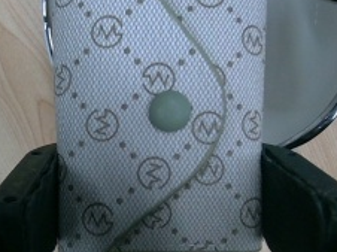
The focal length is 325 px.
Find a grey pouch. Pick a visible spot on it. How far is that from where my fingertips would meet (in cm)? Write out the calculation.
Where the fingertips would meet: pixel (157, 163), depth ≈ 11.2 cm
Grey pouch: pixel (160, 115), depth ≈ 8.1 cm
Forward = object depth - fingertip depth = 8.1 - 11.2 = -3.1 cm
Right of the fingertips ≈ -0.2 cm
Down from the fingertips ≈ -1.4 cm
Straight-line distance = √(forward² + right² + down²) = √((-3.1)² + (-0.2)² + (-1.4)²) = 3.4 cm
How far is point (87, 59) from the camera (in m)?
0.082
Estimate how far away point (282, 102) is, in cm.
14.7
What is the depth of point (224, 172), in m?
0.083
